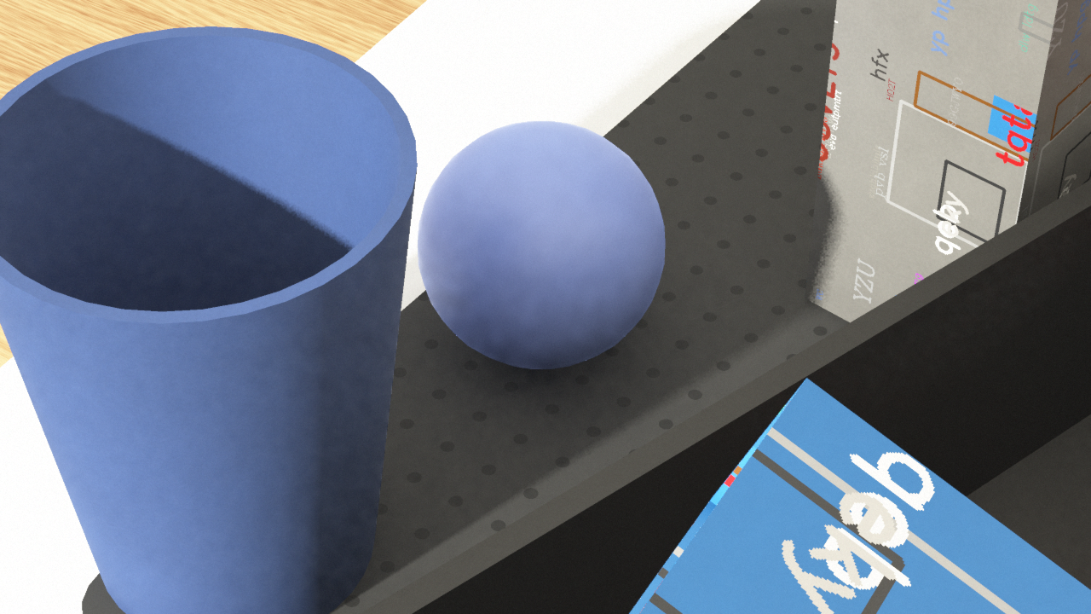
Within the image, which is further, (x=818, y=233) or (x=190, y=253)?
(x=818, y=233)

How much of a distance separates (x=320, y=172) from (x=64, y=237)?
5.3cm

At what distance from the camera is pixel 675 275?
0.575m

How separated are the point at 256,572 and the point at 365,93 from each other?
0.322 ft

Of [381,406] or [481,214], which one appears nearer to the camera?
[381,406]

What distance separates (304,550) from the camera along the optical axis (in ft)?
1.555

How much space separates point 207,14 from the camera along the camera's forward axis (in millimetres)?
1714

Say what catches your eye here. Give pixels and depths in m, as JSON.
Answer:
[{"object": "cup", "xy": [225, 398], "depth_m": 0.428}]

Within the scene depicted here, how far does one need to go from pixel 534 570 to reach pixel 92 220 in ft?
0.418

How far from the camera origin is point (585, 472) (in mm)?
528

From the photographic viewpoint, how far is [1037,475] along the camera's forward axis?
0.523 m

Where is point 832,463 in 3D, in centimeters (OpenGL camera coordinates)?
(3.9, -2.1, -32.2)

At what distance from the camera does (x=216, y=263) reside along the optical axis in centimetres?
50.2

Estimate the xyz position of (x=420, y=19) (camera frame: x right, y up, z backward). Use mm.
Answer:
(-34, 79, -652)

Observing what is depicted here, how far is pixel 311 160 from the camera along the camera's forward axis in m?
0.481

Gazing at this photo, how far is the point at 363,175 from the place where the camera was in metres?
0.470

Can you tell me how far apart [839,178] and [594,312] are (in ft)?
0.217
